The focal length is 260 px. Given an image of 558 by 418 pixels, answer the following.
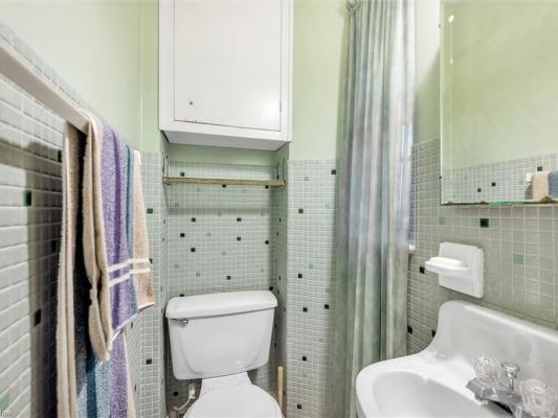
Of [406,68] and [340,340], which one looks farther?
[340,340]

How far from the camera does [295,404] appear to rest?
1306mm

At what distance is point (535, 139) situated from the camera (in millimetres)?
591

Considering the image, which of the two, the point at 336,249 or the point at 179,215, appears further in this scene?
the point at 179,215

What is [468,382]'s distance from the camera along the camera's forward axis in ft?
1.98

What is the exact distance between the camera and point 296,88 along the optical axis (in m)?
1.31

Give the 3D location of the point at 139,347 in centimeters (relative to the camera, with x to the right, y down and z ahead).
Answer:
(-60, 61, 117)

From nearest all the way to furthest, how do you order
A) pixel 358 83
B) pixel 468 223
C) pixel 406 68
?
pixel 468 223, pixel 406 68, pixel 358 83

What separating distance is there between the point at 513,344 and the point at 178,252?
1.42 meters

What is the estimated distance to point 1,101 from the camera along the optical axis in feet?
1.30

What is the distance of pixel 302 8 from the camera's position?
1.29 m

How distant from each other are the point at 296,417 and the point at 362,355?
1.90ft

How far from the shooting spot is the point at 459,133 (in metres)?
0.78

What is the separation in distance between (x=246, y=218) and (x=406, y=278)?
0.93 meters

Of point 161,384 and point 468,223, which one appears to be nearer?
point 468,223

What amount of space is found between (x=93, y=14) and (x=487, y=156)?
3.76 feet

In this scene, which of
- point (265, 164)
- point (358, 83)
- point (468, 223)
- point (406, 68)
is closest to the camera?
point (468, 223)

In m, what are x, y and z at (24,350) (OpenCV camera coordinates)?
(-0.41, 0.23, 0.44)

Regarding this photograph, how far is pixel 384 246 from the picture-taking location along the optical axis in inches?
38.8

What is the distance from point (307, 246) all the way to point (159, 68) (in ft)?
3.46

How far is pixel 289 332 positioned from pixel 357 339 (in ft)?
1.27

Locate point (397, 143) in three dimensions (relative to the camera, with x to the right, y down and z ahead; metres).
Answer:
(0.44, -0.24, 0.94)

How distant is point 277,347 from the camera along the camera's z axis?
5.00 feet
